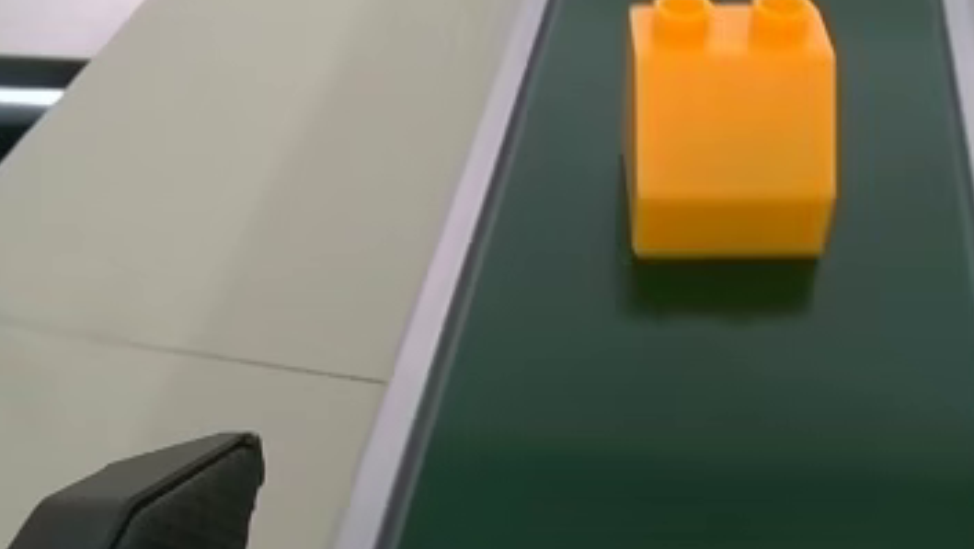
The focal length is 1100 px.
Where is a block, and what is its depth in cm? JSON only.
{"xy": [729, 125], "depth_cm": 16.2}
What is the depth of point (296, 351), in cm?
27.0
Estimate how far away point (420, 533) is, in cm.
13.7
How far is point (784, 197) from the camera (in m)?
0.163
